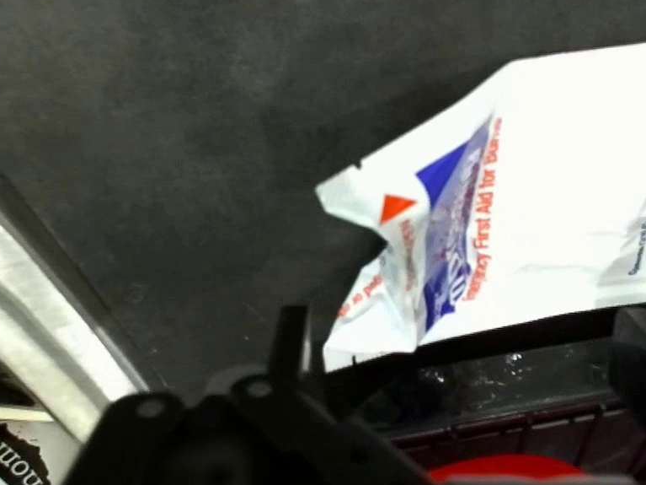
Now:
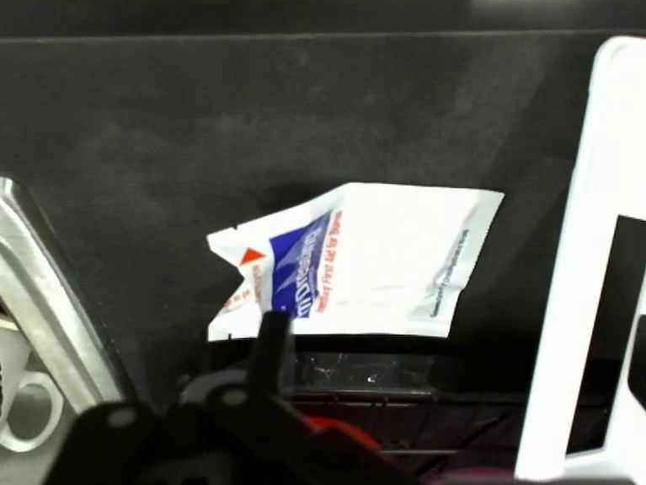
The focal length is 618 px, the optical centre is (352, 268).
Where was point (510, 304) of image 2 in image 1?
out of view
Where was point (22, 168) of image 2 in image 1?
out of view
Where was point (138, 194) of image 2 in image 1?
[182, 154]
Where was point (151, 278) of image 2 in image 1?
[220, 297]
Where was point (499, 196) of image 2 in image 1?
out of view
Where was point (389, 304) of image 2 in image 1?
[568, 266]
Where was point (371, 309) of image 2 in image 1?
[541, 281]
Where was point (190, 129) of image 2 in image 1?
[249, 8]
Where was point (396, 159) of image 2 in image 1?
[586, 1]
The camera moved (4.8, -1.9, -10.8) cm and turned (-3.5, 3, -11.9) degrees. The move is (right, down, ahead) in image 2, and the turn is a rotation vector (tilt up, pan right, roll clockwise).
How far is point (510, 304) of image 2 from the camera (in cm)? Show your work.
Match in image 1: out of view, so can't triangulate
Estimated depth ≈ 35.6 cm
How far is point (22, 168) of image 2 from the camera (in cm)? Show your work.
Match in image 1: out of view, so can't triangulate
Estimated depth ≈ 26.0 cm
